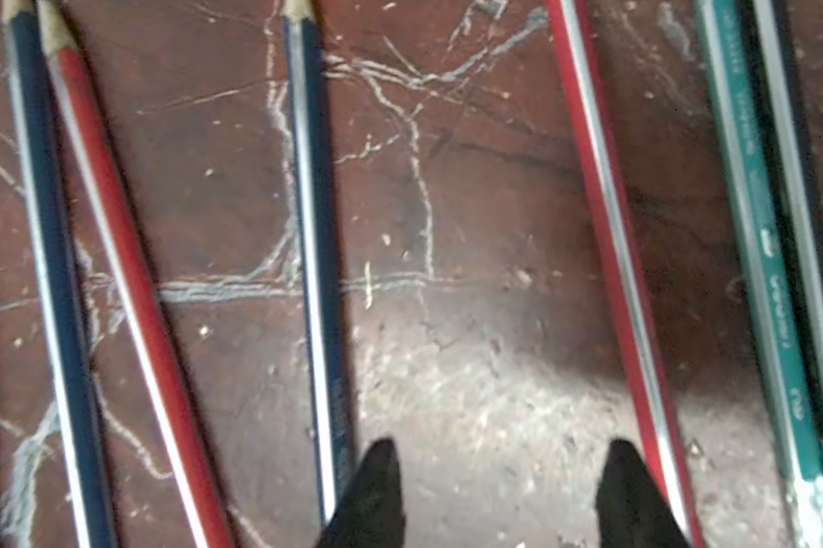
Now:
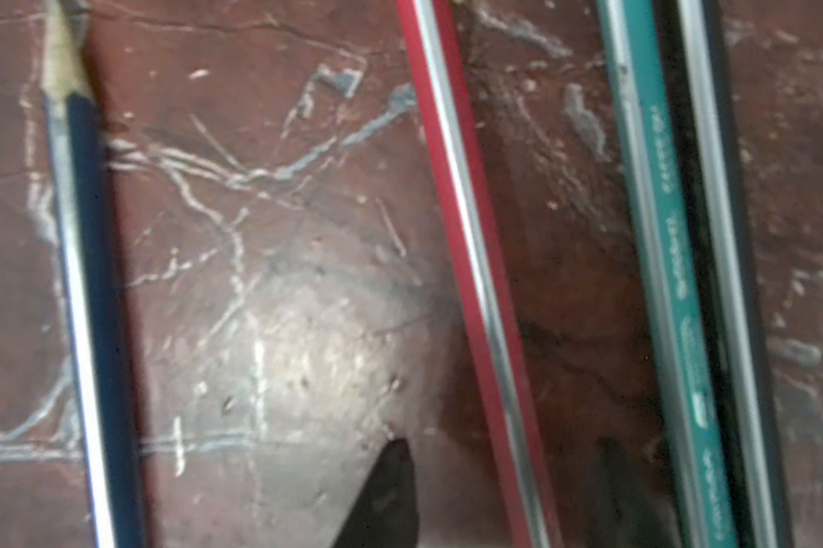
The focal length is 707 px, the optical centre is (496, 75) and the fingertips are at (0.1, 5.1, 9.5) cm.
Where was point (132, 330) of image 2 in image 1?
[337, 197]
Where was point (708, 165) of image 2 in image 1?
[769, 58]
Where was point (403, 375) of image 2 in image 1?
[537, 229]
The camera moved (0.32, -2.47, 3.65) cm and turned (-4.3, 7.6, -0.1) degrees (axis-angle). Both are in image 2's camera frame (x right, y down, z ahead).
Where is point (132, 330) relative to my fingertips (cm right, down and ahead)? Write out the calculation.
Match in image 1: (337, 197)
Lens distortion: small
With the camera's turn undone = (337, 197) rotated by (4.3, -7.6, 0.1) degrees = (237, 146)
Disparity in y = 146 − 330 = -184 px
Pixels from centre = 146 − 75 = 71 px
Depth = (focal length × move down − pixels from centre × move ahead) ÷ disparity = (707 × (-2.47) − 71 × 3.65) ÷ (-184) = (-1746.29 − 259.15) ÷ (-184) = -2005.44 ÷ (-184) = 10.9 cm
Right of the camera ≈ -5.6 cm
Down from the camera ≈ 3.7 cm
Offset = (right, down, depth) − fingertips = (-5.6, 3.7, 10.9) − (0.1, 5.1, 9.5) = (-5.7, -1.4, 1.4) cm
Between the fingers? no
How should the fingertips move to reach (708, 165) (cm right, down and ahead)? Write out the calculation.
Match in image 1: (769, 58)
Lens distortion: small
With the camera's turn undone = (769, 58) rotated by (4.3, -7.6, 0.1) degrees = (667, 7)
Disparity in y = 7 − 165 = -158 px
Pixels from centre = 7 − 75 = -68 px
Depth = (focal length × move down − pixels from centre × move ahead) ÷ disparity = (707 × (-2.47) − (-68) × 3.65) ÷ (-158) = (-1746.29 − (-248.2)) ÷ (-158) = -1498.09 ÷ (-158) = 9.5 cm
Right of the camera = (x − centre x) × depth ÷ focal length = (708 − 496) × 9.5 ÷ 707 = 2.8 cm
Down from the camera = (y − centre y) × depth ÷ focal length = (165 − 75) × 9.5 ÷ 707 = 1.2 cm
Offset = (right, down, depth) − fingertips = (2.8, 1.2, 9.5) − (0.1, 5.1, 9.5) = (2.7, -3.9, 0.0) cm
Between the fingers? no
